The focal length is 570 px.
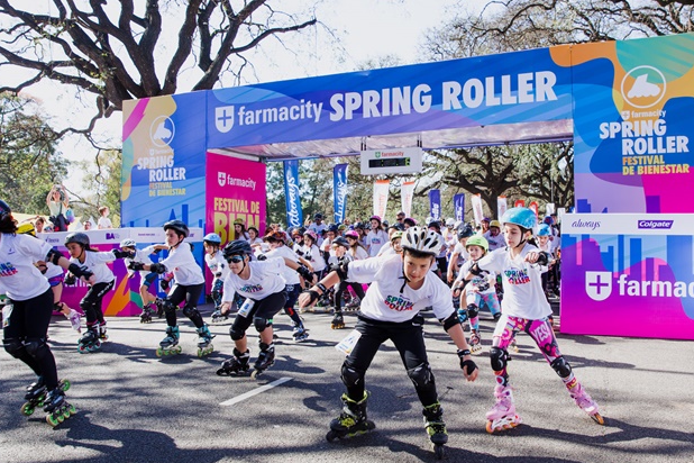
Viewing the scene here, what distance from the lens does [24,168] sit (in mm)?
20145

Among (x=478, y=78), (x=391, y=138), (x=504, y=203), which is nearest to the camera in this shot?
(x=478, y=78)

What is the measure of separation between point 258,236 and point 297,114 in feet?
14.0

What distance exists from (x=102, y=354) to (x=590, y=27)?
18.5 m

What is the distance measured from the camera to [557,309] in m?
12.7

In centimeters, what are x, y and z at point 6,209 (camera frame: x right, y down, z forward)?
(-326, -21, 548)

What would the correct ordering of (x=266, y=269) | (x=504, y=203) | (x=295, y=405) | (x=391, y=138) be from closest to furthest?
(x=295, y=405) → (x=266, y=269) → (x=391, y=138) → (x=504, y=203)

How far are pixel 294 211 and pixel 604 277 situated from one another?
379 inches

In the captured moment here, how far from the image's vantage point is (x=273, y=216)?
5594 centimetres

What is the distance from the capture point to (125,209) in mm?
15399

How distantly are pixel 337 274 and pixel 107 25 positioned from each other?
20.7m

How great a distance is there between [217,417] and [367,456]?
173cm

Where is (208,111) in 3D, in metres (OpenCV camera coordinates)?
(-3.43, -2.96, 14.16)

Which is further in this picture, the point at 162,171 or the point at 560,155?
the point at 560,155

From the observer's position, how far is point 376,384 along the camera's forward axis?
6.52 metres

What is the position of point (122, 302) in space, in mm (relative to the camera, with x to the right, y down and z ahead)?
(-5220, 1662, 13337)

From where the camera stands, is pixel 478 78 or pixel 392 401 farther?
pixel 478 78

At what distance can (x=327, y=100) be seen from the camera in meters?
12.7

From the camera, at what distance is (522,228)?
5421 millimetres

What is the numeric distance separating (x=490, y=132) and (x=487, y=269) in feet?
24.3

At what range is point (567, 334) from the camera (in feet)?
32.3

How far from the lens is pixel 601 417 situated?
204 inches

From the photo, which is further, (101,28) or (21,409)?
(101,28)
